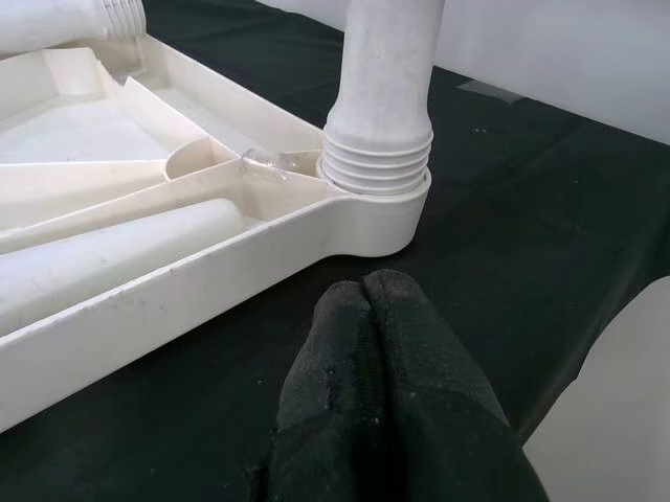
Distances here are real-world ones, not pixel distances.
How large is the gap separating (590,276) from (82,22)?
408 millimetres

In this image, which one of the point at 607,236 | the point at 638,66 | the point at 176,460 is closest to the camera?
the point at 176,460

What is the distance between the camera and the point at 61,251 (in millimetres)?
168

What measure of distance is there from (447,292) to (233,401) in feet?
0.39

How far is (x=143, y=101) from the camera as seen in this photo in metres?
0.31

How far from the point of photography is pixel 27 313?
0.16m

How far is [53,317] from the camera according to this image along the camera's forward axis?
13.7 centimetres

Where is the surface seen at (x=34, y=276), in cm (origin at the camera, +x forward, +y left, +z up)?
(15.9, 11.6, -0.9)

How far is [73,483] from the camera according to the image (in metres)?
0.15

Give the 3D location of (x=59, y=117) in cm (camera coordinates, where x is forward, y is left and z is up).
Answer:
(33.3, 22.2, 10.7)

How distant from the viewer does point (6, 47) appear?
305 millimetres

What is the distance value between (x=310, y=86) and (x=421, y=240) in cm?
23.4

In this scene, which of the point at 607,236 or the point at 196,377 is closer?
the point at 196,377

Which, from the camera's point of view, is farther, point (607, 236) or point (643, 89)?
point (643, 89)

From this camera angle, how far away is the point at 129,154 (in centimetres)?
30.1

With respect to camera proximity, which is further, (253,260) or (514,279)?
(514,279)

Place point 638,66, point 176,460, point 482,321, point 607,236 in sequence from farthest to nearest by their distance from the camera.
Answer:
point 638,66
point 607,236
point 482,321
point 176,460

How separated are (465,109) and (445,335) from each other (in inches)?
15.03

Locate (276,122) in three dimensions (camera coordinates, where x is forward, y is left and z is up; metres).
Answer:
(0.290, 0.043, 0.089)

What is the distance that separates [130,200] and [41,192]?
70 mm

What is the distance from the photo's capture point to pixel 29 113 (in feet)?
1.08

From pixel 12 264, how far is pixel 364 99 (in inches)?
6.17

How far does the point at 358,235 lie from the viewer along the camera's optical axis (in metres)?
0.22
